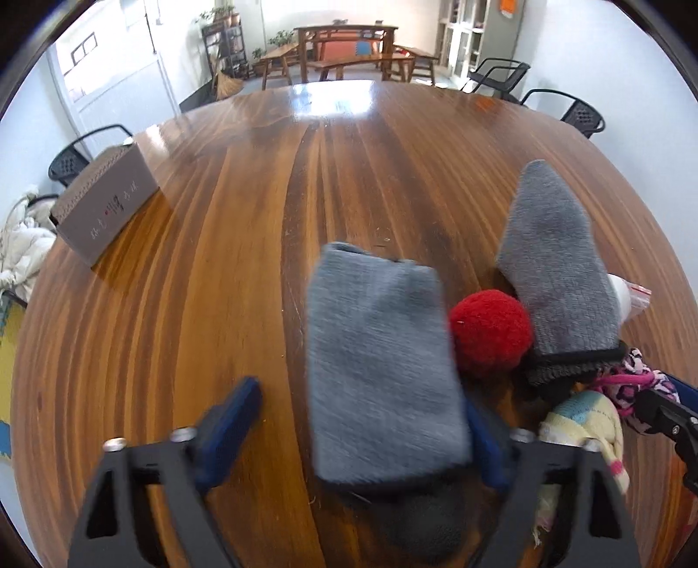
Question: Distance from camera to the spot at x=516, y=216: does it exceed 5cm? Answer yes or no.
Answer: yes

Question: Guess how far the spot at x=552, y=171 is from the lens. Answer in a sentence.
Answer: Its depth is about 10cm.

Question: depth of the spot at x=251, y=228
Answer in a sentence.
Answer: It's roughly 16cm from the lens.

